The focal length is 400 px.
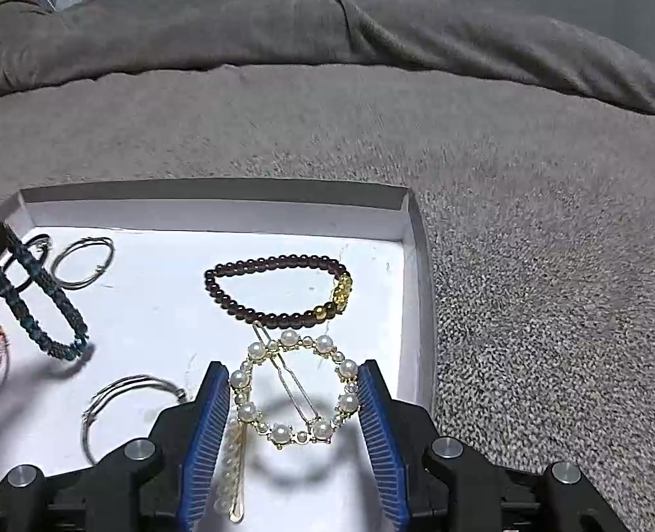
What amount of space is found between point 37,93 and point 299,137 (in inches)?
25.87

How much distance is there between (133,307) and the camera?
0.194 meters

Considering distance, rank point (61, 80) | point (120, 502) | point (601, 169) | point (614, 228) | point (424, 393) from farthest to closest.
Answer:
point (61, 80) → point (601, 169) → point (614, 228) → point (424, 393) → point (120, 502)

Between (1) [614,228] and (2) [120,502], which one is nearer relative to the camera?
(2) [120,502]

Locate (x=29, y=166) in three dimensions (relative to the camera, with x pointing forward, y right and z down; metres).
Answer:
(0.352, -0.332, -0.116)

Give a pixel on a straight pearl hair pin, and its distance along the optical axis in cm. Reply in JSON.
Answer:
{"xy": [233, 476], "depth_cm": 12.8}

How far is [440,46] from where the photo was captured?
0.518 m

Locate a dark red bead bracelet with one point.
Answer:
(275,286)

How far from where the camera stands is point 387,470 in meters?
0.081

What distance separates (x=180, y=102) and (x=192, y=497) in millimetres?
489

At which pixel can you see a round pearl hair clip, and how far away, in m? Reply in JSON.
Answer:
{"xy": [295, 390], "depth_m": 0.154}

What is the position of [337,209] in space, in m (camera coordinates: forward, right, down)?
(0.220, 0.006, -0.031)

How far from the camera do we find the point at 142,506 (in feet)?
0.197

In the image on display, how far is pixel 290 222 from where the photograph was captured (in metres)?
0.228

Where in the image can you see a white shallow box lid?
[416,305]

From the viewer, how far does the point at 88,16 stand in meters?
0.755

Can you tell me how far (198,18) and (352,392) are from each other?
0.689 m

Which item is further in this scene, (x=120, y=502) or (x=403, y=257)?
(x=403, y=257)

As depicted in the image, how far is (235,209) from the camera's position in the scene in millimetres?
230

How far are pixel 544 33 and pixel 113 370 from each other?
2.285ft

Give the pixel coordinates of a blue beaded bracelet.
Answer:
(43, 299)

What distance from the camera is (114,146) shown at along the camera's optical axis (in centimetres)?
36.5
